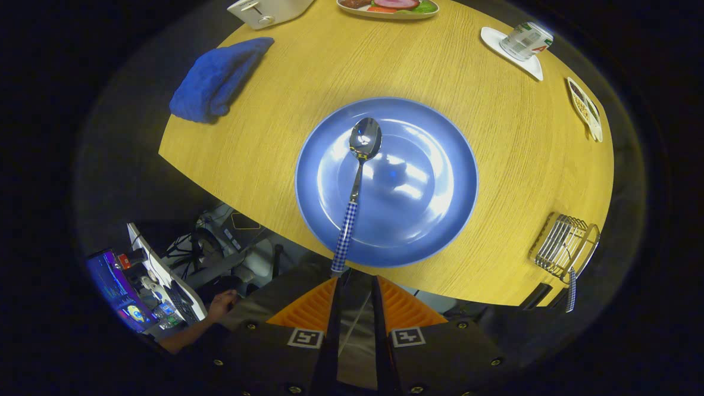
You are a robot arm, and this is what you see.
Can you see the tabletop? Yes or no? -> yes
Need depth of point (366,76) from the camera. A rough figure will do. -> 8 in
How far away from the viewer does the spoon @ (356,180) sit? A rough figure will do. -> 9 in
